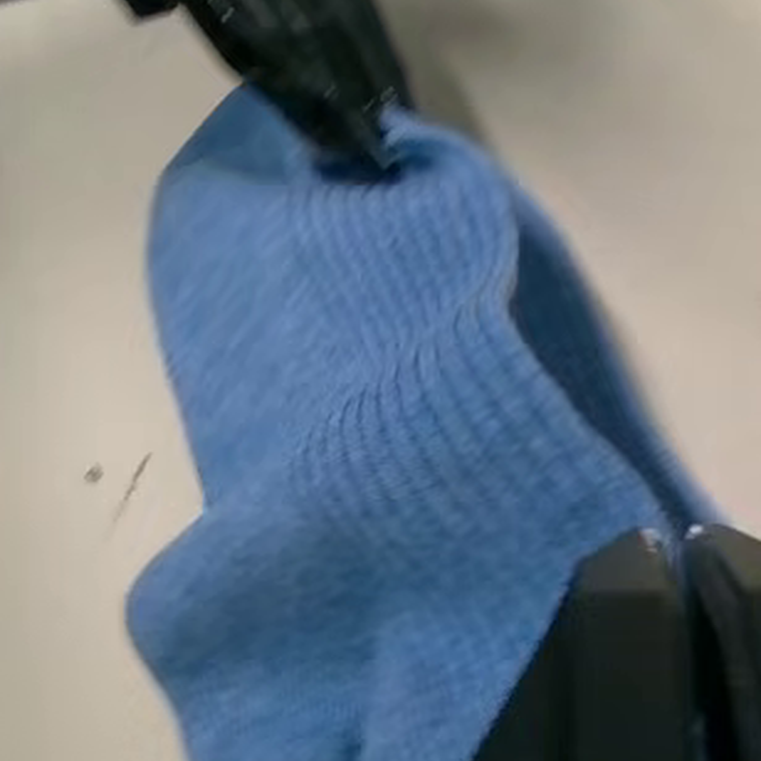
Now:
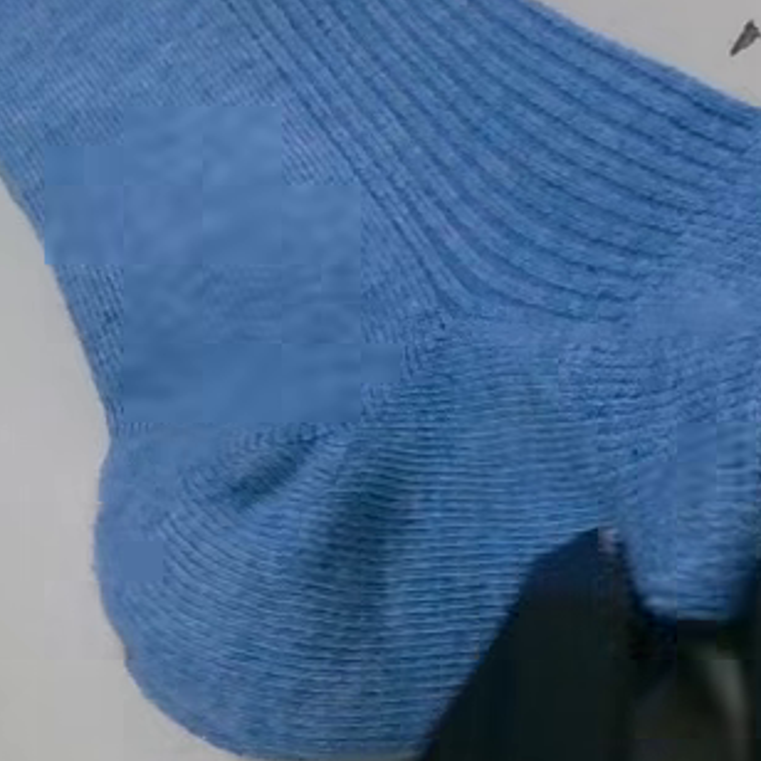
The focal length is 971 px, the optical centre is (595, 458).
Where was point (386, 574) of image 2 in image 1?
out of view
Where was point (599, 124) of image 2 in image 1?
hidden
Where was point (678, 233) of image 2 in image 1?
out of view
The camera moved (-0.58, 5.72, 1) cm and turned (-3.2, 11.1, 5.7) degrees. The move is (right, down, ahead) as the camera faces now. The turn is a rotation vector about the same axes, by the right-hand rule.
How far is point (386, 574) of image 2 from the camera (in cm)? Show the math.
Match in image 1: out of view, so can't triangulate
Depth by eye ≈ 9.8 cm
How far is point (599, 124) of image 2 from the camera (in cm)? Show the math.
Match in image 1: hidden, so can't triangulate
Depth by eye ≈ 12.0 cm
